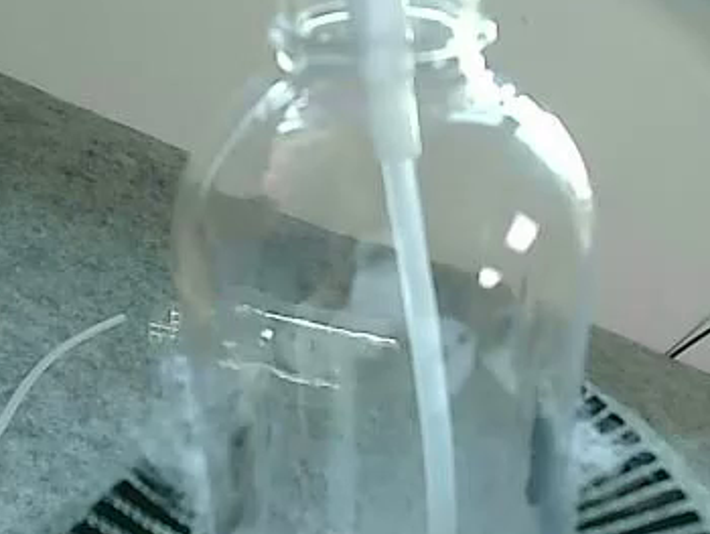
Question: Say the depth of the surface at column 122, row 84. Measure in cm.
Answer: 45.4

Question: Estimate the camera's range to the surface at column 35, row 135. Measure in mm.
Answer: 432

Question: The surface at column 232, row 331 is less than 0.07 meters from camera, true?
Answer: no

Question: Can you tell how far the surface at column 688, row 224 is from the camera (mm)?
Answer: 622

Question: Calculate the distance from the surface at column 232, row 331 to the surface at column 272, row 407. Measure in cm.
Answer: 1.0

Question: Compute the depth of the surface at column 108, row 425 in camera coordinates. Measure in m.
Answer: 0.305

